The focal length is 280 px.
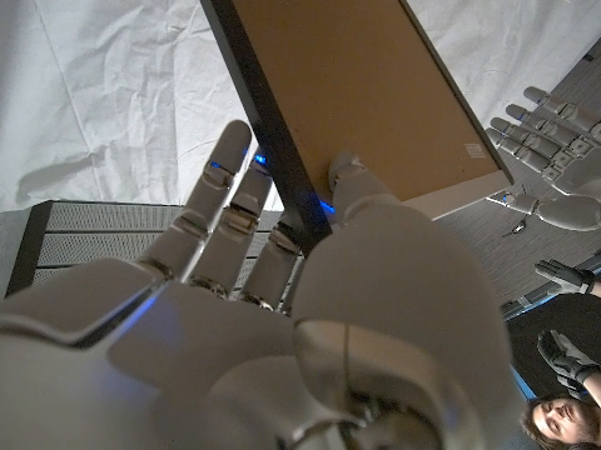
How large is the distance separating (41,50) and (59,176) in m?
0.307

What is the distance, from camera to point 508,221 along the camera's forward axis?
187.6cm

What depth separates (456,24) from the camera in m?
0.733

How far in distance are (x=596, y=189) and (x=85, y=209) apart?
78.24 inches

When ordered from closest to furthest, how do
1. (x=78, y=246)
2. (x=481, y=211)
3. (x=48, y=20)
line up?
(x=48, y=20)
(x=78, y=246)
(x=481, y=211)

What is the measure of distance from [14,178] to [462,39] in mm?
1201

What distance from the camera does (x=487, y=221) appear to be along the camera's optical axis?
199.2cm

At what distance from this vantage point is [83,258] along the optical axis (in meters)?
1.385

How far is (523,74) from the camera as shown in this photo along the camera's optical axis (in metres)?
0.912

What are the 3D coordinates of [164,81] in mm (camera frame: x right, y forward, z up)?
(-299, 609, 291)

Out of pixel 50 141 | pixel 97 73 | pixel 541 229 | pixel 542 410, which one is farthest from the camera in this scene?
pixel 541 229

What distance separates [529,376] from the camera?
1724mm

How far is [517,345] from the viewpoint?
1786 mm

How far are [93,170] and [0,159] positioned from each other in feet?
0.569

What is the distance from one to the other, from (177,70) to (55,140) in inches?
13.28

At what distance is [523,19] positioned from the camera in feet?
2.594

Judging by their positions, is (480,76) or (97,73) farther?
(480,76)

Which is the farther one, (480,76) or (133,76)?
(480,76)

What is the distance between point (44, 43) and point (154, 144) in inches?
10.21

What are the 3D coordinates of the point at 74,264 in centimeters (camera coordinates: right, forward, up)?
(-113.2, 135.3, -18.3)

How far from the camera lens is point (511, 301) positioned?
183.3 centimetres

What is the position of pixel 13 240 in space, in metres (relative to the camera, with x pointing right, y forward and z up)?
(-1.336, 1.250, -0.068)

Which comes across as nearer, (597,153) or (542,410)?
(597,153)
